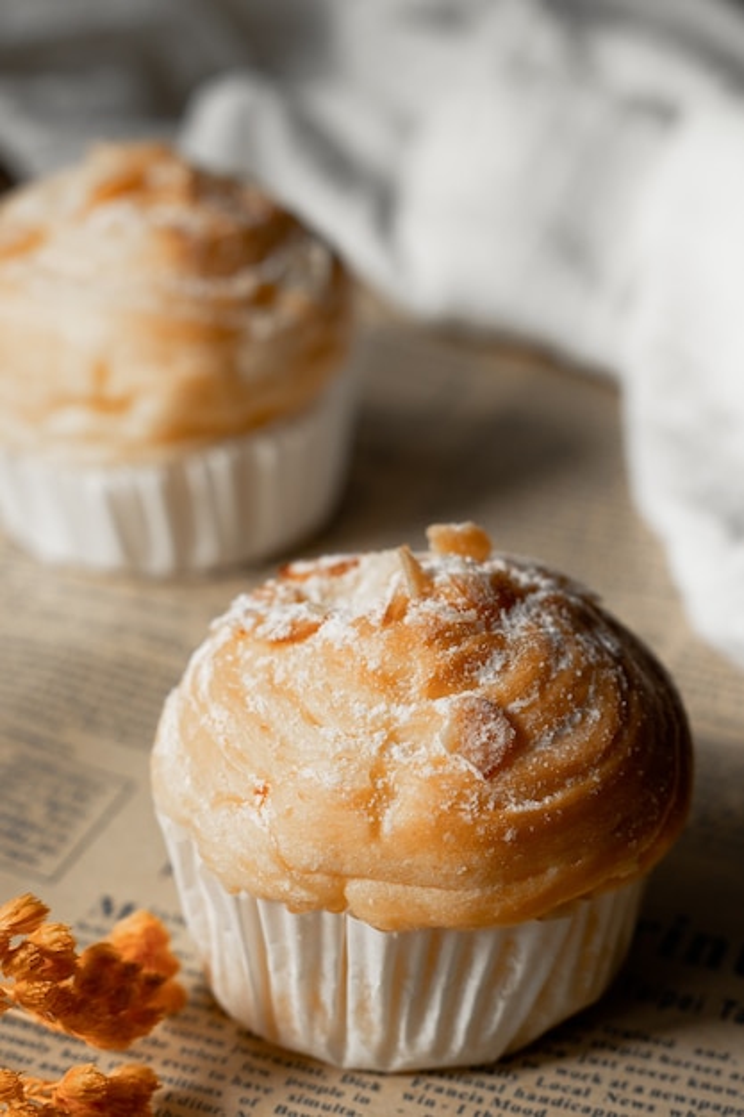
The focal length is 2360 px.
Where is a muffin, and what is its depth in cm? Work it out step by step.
Location: (414, 802)
Edge pixels: (248, 1026), (575, 587)
Apparent size = √((575 - 248)² + (1026 - 587)²) = 547 px
Physical size ≈ 7.8 cm
Depth = focal length · physical size / apparent size = 2360 · 7.8 / 547 = 33.7 cm
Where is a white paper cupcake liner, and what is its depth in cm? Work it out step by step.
Location: (396, 975)
Edge pixels: (204, 960), (603, 989)
Apparent size = √((603 - 204)² + (989 - 960)²) = 400 px
Physical size ≈ 5.9 cm
Depth = focal length · physical size / apparent size = 2360 · 5.9 / 400 = 34.8 cm
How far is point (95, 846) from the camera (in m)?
0.398
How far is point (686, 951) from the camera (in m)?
0.376
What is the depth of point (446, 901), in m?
0.327
